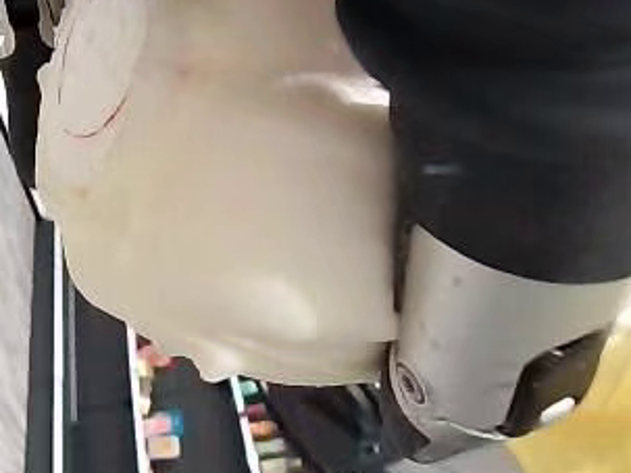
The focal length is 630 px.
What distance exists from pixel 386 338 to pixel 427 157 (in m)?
0.033

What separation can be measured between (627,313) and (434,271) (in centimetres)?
5.1

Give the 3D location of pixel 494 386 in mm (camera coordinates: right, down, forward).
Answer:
(23, 20, 91)

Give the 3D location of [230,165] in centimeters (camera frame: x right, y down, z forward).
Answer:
(-1.2, -1.0, 8.8)

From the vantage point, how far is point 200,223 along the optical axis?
0.091 meters

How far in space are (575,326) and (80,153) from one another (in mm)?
74

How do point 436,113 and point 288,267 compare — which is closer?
point 436,113

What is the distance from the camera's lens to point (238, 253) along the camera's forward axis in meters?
0.090

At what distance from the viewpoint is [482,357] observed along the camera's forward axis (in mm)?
87

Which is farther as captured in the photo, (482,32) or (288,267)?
(288,267)

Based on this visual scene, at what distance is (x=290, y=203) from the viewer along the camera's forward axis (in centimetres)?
8.8

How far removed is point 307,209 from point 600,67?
0.040m

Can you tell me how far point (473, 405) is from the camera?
94mm

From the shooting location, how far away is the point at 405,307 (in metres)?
0.092

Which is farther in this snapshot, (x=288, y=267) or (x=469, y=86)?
(x=288, y=267)

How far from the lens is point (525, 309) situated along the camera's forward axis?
0.081 metres

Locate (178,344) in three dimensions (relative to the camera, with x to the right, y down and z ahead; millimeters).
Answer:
(-22, 18, 101)

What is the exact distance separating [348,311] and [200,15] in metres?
0.047

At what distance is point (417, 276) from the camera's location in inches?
3.39

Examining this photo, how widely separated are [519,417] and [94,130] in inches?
2.93

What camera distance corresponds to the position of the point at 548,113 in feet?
0.200
